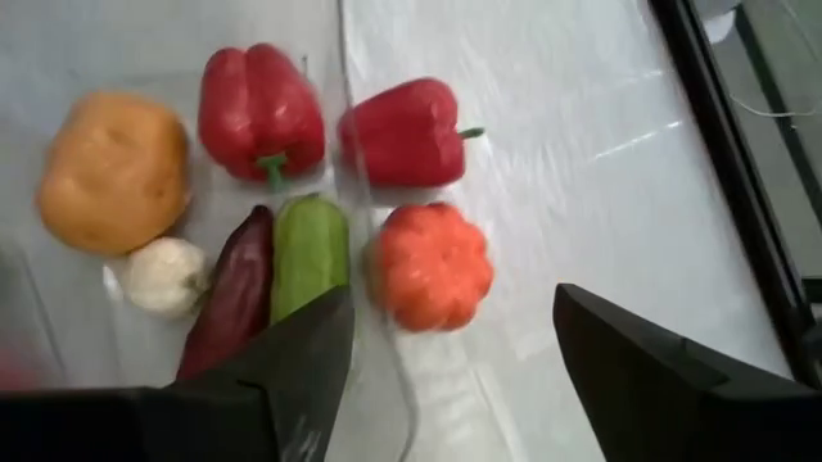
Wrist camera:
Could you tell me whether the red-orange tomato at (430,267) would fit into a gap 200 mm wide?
yes

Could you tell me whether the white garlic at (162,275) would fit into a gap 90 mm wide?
yes

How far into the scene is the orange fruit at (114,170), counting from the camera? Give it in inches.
I'd say 8.2 in.

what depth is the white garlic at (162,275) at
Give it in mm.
Roughly 225 mm from the viewpoint.

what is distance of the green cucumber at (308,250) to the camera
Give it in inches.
Somewhere near 9.4 in.

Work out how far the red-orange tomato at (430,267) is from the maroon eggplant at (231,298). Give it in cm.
Best guess: 11.3 cm.

